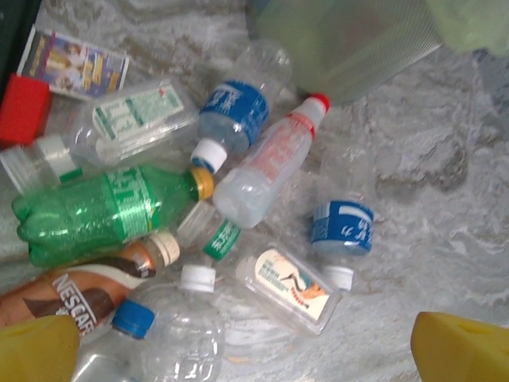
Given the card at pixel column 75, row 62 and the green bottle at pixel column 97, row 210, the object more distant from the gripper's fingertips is the card.
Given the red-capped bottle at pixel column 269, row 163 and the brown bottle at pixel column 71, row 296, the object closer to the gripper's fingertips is the brown bottle.
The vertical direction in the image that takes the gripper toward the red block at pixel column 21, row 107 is up.
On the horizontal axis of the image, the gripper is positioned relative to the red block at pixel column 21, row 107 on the right.
